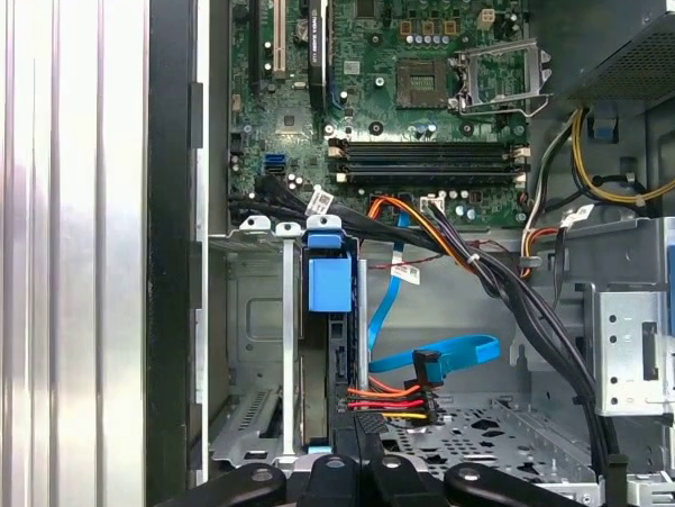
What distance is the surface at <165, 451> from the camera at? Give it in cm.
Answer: ~19.8 centimetres
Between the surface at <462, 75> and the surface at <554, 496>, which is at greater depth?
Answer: the surface at <462, 75>
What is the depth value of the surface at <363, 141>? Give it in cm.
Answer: ~36.8 centimetres
